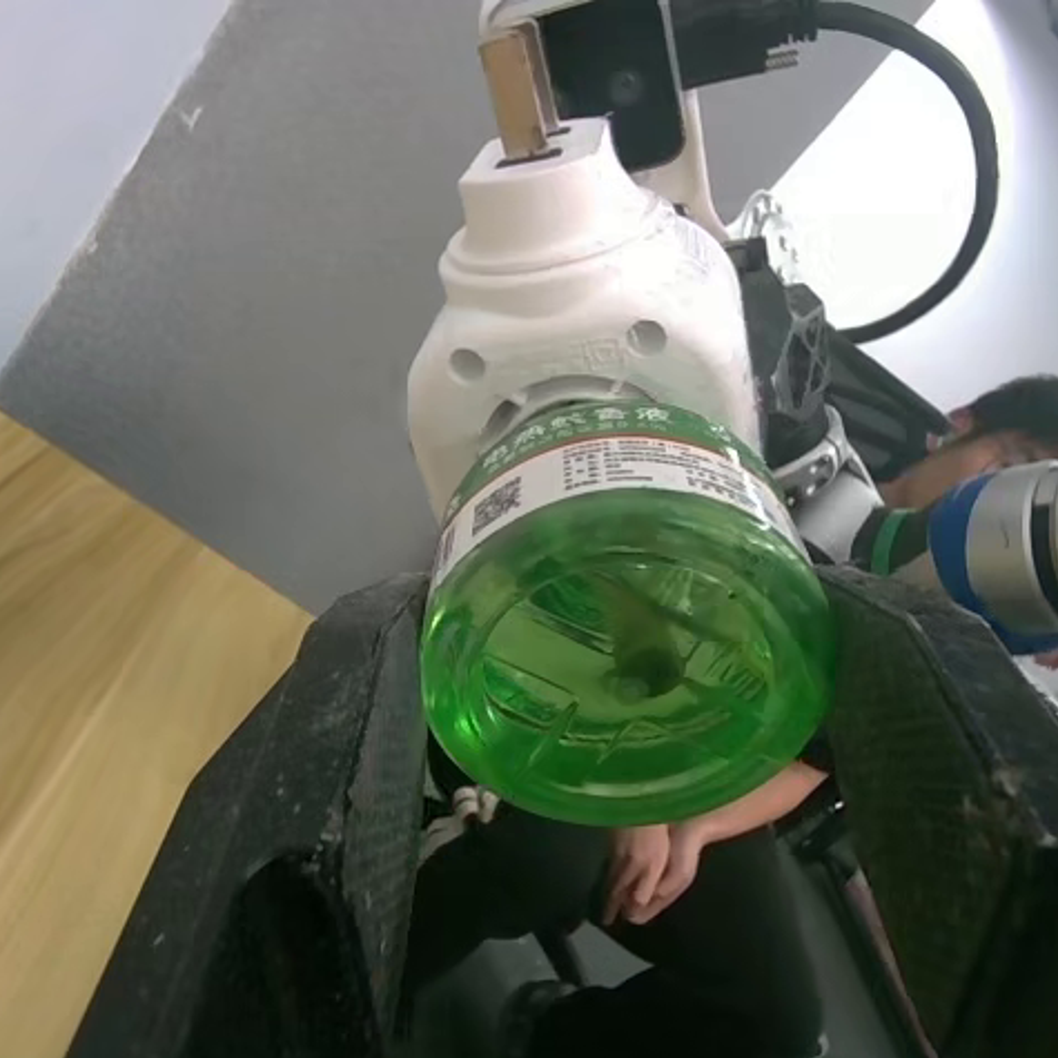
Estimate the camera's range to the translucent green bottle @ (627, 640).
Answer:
9.5 cm
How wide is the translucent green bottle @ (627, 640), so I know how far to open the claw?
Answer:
4.1 cm
